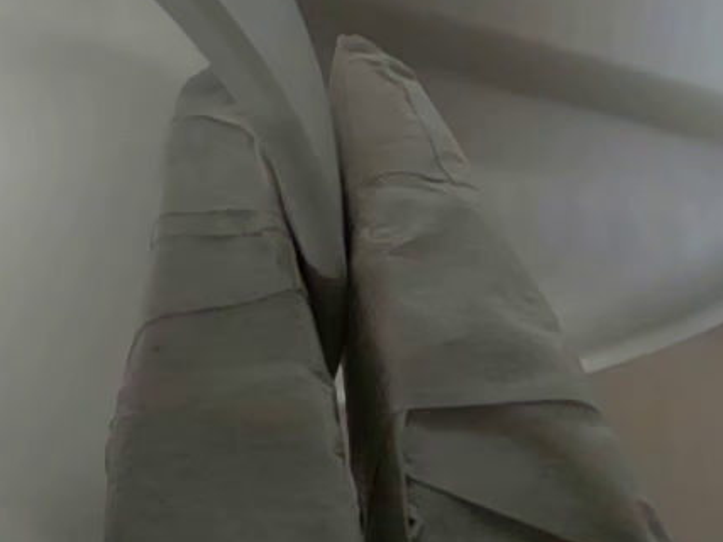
camera-to-surface at [686, 192] distance (millimeters) = 225
the surface at [600, 21] or the surface at [65, 434] farther away = surface at [600, 21]
depth gap the surface at [598, 144] vs the surface at [85, 429] (millimeters) = 63
the surface at [642, 161] range from camera (millimeters) = 221
the surface at [58, 412] distance from viewpoint (millimeters) = 158
the surface at [686, 192] ↔ the surface at [598, 144] distance (millimeters) = 21
range the surface at [65, 434] to the surface at [58, 412] (millimeters) = 3
